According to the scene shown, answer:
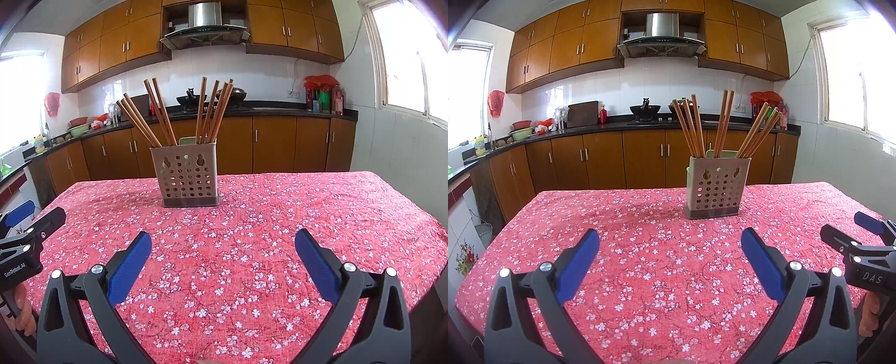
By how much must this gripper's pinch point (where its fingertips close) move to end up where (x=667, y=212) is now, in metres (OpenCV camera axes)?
(-0.007, 0.035, 0.271)

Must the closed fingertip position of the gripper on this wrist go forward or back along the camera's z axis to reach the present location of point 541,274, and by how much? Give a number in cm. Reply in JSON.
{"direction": "back", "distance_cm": 7.5}

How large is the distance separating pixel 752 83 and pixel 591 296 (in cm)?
251.9

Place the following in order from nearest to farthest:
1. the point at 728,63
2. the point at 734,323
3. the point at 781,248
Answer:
the point at 734,323 < the point at 781,248 < the point at 728,63

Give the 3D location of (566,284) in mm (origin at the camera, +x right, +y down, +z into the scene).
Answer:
(-51, 50, 62)

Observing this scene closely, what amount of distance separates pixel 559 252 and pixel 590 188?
1453mm

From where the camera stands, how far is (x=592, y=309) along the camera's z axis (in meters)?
0.163

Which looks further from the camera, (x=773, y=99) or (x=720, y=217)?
(x=773, y=99)

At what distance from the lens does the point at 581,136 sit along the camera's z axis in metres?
1.374

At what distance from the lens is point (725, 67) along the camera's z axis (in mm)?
1629

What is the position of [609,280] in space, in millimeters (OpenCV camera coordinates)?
(-92, 146, 215)

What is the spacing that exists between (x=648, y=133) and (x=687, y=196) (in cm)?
116.3

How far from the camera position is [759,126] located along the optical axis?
27.8cm

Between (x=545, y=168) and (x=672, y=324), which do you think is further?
(x=545, y=168)

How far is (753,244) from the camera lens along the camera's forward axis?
9.2 cm

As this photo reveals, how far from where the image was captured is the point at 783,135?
153.4cm

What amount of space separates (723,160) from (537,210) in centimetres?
49.2

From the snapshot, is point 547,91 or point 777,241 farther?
point 547,91

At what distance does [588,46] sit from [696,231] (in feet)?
6.407

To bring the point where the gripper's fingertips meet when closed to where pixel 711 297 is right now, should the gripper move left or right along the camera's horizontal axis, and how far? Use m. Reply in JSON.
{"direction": "right", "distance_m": 0.055}

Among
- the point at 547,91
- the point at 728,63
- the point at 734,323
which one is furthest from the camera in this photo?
the point at 547,91

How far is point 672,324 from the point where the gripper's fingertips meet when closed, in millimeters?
139

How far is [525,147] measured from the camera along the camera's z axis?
1325 millimetres

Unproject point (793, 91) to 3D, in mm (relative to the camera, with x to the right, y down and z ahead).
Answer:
(1494, -1125, 1479)

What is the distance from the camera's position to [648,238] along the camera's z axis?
0.315 metres

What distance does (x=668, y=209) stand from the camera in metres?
0.413

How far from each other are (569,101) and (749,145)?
7.337ft
